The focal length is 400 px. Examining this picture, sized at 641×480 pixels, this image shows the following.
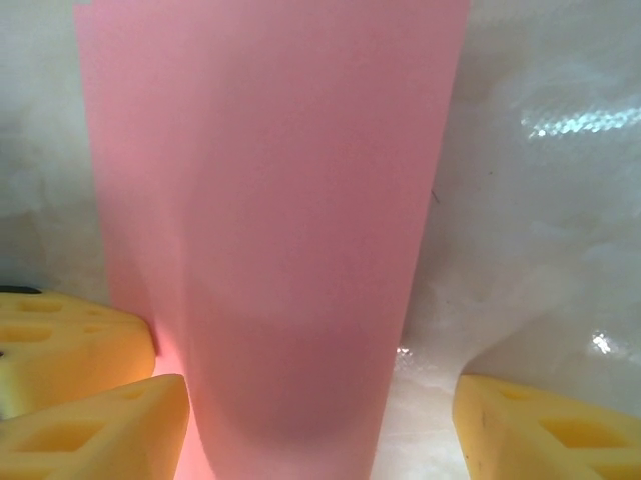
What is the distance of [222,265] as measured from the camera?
0.099 meters

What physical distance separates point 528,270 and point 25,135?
0.123 metres

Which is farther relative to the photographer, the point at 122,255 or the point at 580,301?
the point at 122,255

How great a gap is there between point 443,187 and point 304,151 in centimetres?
3.0

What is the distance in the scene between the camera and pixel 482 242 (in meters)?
0.078

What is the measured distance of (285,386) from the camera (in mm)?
105

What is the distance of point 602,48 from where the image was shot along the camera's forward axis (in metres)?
0.063

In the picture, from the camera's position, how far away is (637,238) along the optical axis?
2.79 inches

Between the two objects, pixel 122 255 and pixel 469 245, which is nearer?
pixel 469 245

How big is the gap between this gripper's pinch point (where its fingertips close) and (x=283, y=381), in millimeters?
16

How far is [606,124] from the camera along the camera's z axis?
0.218ft

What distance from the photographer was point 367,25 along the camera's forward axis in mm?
73

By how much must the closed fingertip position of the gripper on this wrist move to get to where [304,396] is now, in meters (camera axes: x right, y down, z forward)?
(-0.005, 0.005, 0.012)

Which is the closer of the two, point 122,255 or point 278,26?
point 278,26

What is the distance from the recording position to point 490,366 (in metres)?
0.086

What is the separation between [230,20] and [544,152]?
6.6 cm

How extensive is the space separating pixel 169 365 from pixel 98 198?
0.050 m

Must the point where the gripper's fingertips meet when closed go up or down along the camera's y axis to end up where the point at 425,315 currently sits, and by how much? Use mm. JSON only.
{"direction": "up", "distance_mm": 20}

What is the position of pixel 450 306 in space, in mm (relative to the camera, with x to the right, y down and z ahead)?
(28, 13, 84)

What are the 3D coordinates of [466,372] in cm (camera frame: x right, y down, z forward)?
(3.3, 2.9, 8.8)

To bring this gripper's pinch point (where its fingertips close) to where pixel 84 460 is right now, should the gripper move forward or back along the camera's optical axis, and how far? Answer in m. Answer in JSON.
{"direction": "back", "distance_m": 0.036}

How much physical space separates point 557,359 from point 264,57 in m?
0.087

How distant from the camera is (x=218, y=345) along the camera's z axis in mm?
107

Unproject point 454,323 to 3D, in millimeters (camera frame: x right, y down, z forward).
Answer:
(29, 17, 85)

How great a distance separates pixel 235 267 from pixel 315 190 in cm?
2.9
